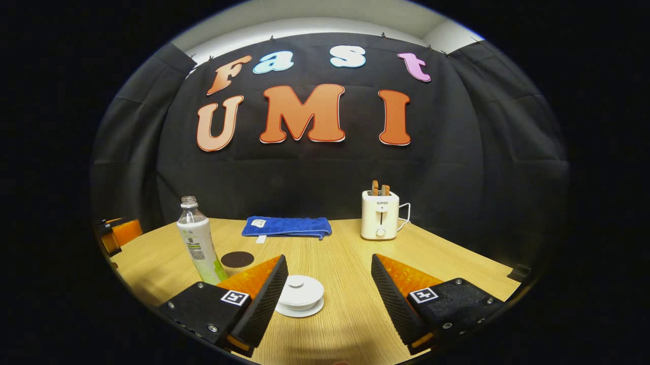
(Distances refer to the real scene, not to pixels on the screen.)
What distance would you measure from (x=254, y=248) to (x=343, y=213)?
43.1cm

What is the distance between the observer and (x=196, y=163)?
0.634 meters

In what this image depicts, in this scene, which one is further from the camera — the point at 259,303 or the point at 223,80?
the point at 223,80

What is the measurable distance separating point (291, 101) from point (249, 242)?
0.670 meters

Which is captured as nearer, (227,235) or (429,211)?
(227,235)

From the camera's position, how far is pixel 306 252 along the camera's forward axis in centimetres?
43.5

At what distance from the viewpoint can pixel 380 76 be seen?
1.952ft

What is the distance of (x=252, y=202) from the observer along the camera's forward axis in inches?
27.45

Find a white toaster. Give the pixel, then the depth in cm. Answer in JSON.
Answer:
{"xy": [380, 214], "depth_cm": 47.5}

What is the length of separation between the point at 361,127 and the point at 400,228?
50.0cm

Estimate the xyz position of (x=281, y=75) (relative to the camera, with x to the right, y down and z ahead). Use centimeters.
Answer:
(-21.4, -61.3, 59.1)

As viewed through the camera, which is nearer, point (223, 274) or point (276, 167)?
point (223, 274)

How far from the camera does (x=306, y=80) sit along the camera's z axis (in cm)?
60.1

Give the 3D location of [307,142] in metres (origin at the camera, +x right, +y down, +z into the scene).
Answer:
(-0.075, -0.216, 0.662)

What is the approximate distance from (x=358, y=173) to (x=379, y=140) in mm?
192

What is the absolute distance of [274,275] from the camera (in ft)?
0.335

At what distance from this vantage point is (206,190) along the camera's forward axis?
66.7 cm

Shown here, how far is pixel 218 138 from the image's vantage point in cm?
61.5

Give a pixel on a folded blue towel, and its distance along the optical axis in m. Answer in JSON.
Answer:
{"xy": [287, 226], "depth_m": 0.597}
